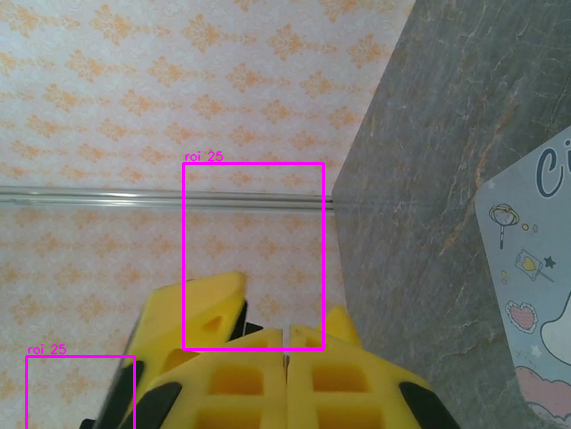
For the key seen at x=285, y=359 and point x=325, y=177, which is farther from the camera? point x=325, y=177
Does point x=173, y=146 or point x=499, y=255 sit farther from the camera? point x=173, y=146
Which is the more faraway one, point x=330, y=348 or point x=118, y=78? point x=118, y=78
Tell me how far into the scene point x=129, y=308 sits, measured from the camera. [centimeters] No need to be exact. 72
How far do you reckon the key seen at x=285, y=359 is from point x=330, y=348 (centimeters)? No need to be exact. 1
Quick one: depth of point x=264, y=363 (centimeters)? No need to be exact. 7
